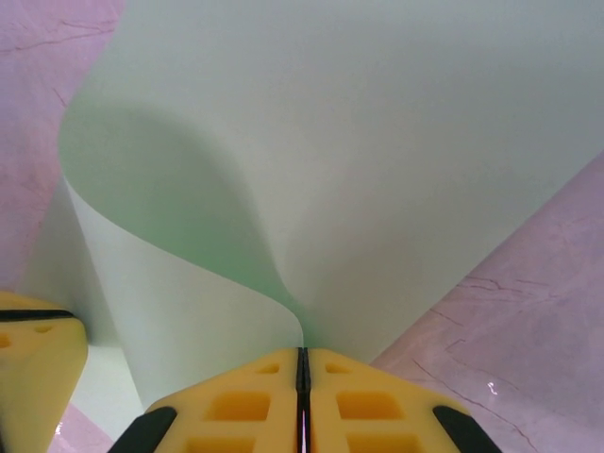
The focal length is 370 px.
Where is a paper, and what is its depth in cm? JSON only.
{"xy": [286, 165], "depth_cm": 8.6}
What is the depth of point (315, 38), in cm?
7.7
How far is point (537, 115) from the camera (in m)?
0.069
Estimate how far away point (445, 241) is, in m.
0.080
